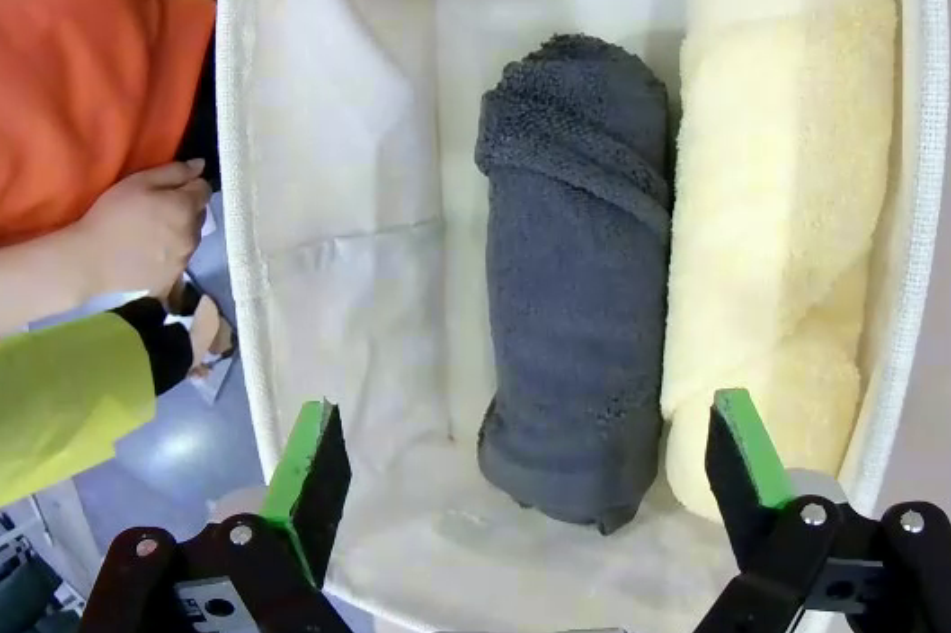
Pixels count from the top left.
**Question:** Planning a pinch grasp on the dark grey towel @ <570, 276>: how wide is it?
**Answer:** Best guess: 0.072m.

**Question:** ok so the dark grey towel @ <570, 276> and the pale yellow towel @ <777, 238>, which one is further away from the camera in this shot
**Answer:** I think the dark grey towel.

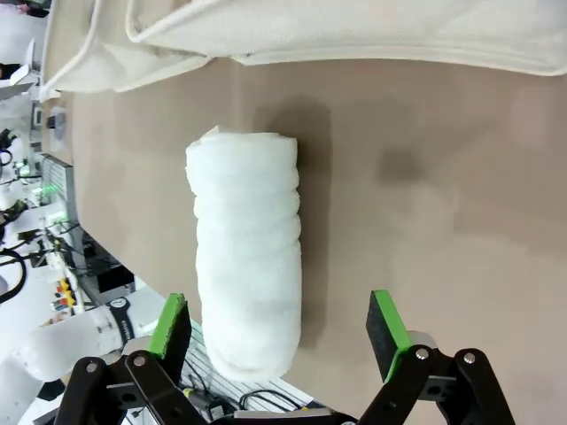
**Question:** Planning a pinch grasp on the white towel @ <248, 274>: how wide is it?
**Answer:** Best guess: 0.079m.

